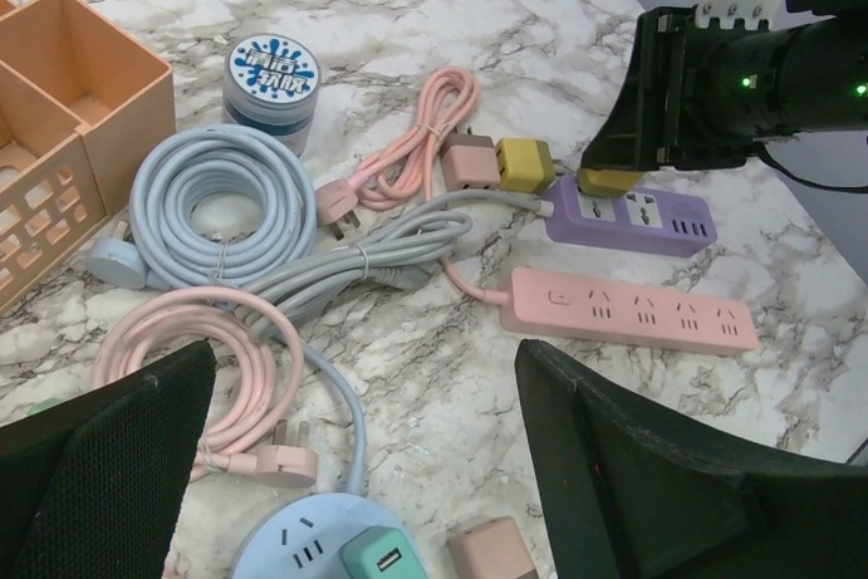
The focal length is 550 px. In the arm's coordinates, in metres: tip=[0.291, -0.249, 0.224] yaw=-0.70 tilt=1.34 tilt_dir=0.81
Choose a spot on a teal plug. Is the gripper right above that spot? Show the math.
Teal plug: at (377, 554)
Spot straight below the gripper: (284, 452)
Error right in the image: about 0.043 m
Error up in the image: about -0.051 m
Image right, in the arm's axes = (cos(yaw), sin(yaw)) = (cos(-0.70), sin(-0.70)) = (0.765, -0.644)
Image up, in the arm's axes = (-sin(yaw), cos(yaw)) = (0.644, 0.765)
Move = error right * image right + error up * image up = 0.043 * (0.765, -0.644) + (-0.051) * (0.644, 0.765) = (0.000, -0.067) m
Target = tip + move = (0.291, -0.249) + (0.000, -0.067) = (0.291, -0.316) m
Distance to move = sqrt(0.000^2 + (-0.067)^2) = 0.067 m
Lined up (within 0.02 m)? 0.067 >= 0.02, so no
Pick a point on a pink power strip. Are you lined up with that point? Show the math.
Pink power strip: at (565, 305)
Spot straight below the gripper: (284, 452)
Error right in the image: about 0.199 m
Error up in the image: about 0.115 m
Image right, in the arm's axes = (cos(yaw), sin(yaw)) = (cos(-0.70), sin(-0.70)) = (0.765, -0.644)
Image up, in the arm's axes = (-sin(yaw), cos(yaw)) = (0.644, 0.765)
Move = error right * image right + error up * image up = 0.199 * (0.765, -0.644) + 0.115 * (0.644, 0.765) = (0.226, -0.040) m
Target = tip + move = (0.291, -0.249) + (0.226, -0.040) = (0.517, -0.289) m
Distance to move = sqrt(0.226^2 + (-0.040)^2) = 0.230 m
Lined up (within 0.02 m)? 0.230 >= 0.02, so no
